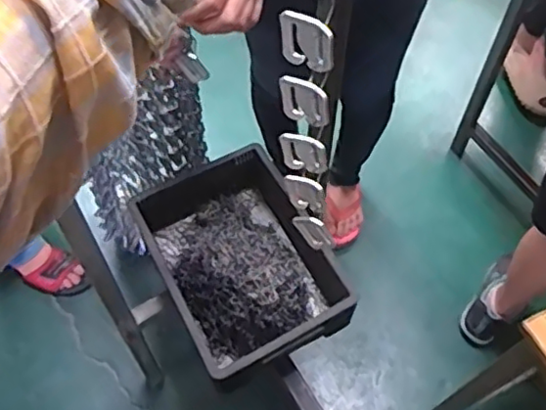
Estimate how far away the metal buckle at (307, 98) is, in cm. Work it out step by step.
Edge pixels: (280, 78), (328, 122)
Real span ≈ 4.5 cm
Span in the image = √((328 − 280)² + (122 − 78)²) = 65 px
Focal length ≈ 620 px
Depth = focal length × real span / span in the image = 620 × 4.5 / 65 = 42.9 cm
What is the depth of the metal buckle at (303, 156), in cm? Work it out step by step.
Edge pixels: (282, 153), (326, 153)
Real span ≈ 3.4 cm
Span in the image = 326 − 282 = 44 px
Depth = focal length × real span / span in the image = 620 × 3.4 / 44 = 47.9 cm
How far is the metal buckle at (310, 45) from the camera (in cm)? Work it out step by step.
Edge pixels: (311, 16), (311, 70)
Real span ≈ 3.3 cm
Span in the image = 70 − 16 = 54 px
Depth = focal length × real span / span in the image = 620 × 3.3 / 54 = 37.9 cm
